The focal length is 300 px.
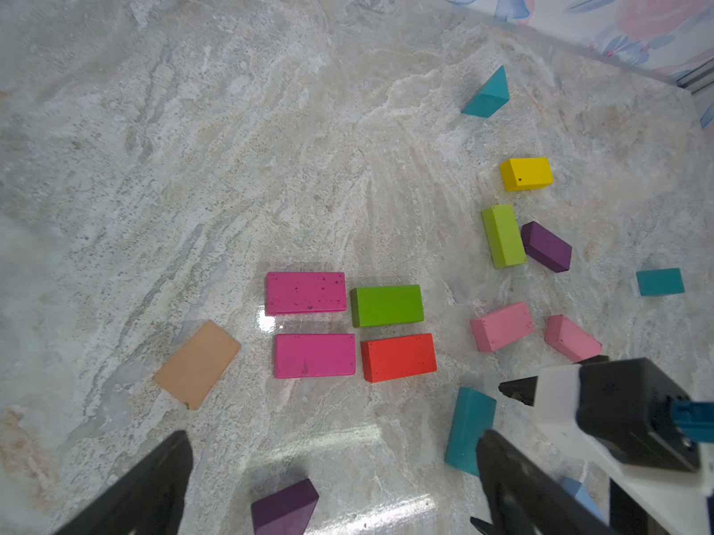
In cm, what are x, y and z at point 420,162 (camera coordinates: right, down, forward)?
(6.2, -9.9, 31.1)

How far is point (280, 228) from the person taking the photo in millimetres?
240

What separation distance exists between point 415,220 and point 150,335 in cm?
23.5

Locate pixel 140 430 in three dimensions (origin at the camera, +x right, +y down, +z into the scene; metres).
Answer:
(-0.137, 0.096, 0.178)

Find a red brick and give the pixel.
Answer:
[398, 357]

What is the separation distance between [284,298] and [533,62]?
44.9 centimetres

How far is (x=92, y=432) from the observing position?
0.553 feet

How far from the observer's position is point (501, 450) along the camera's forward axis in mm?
85

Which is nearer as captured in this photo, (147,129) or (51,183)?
(51,183)

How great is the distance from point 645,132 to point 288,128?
1.832 ft

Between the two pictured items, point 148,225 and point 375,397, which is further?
point 375,397

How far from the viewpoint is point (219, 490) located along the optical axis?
18.8 cm

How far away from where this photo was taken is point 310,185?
0.845 ft

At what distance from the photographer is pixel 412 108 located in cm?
32.1

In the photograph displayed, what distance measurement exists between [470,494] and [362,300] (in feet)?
0.597

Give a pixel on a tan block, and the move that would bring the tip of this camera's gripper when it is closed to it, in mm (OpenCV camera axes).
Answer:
[196,364], offset (-92, 3, 81)

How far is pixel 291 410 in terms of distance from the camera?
0.215m

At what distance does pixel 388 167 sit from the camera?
294 millimetres

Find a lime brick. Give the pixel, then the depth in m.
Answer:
(503, 236), 0.315 m

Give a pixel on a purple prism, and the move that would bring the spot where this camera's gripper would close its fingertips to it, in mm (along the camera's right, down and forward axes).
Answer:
(284, 506), offset (-39, 89, 89)

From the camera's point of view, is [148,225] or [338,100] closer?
[148,225]

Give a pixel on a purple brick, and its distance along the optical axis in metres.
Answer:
(547,246), 0.338 metres

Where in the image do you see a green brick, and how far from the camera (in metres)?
[385, 305], 0.246 metres
